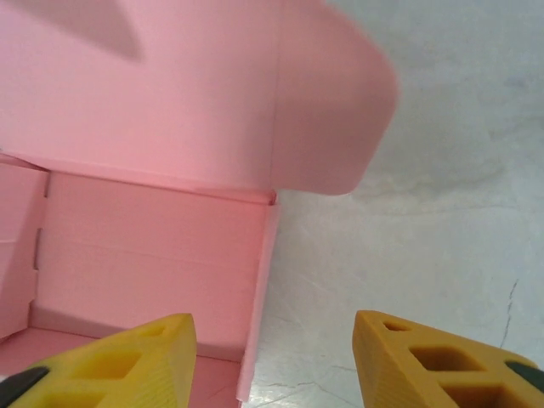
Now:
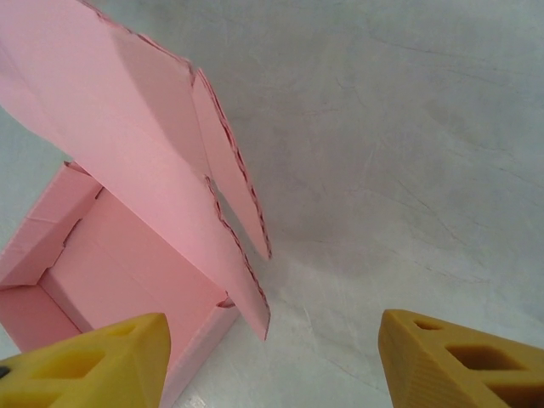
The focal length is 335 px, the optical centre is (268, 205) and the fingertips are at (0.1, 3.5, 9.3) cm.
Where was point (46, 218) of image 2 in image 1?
[2, 240]
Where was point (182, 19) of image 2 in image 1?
out of view
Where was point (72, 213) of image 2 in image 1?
[28, 224]
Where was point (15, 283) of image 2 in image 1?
[2, 337]
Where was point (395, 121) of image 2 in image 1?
out of view
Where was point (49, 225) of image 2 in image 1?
[9, 247]
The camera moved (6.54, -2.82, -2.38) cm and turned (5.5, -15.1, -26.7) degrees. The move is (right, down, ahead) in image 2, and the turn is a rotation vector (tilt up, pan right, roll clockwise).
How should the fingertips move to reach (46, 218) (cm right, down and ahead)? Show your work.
In image 1: (2, 240)
Lens distortion: small
Corrected for the turn = (2, 240) rotated by (-5.5, 15.1, 26.7) degrees = (125, 177)
Parallax in x = 125 - 46 = 79 px
Pixels from centre = 125 - 268 = -143 px
Depth = (focal length * move right - pixels from centre * move ahead) / parallax = (335 * 6.54 - (-143) * (-2.38)) / 79 = (2190.9 - 340.34) / 79 = 1850.56 / 79 = 23.4 cm
Right of the camera: about -15.7 cm
Down from the camera: about 1.0 cm
From the fingertips = (right, down, depth) - fingertips = (-15.7, 1.0, 23.4) - (0.1, 3.5, 9.3) = (-15.8, -2.5, 14.1) cm
Between the fingers? no
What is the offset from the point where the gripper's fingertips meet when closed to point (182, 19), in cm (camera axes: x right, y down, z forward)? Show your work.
In image 1: out of view, so can't triangulate
Estimated depth: about 27.3 cm
Right of the camera: about -7.1 cm
Down from the camera: about -15.3 cm
From the fingertips = (right, down, depth) - fingertips = (-7.1, -15.3, 27.3) - (0.1, 3.5, 9.3) = (-7.2, -18.8, 18.0) cm
Between the fingers? no
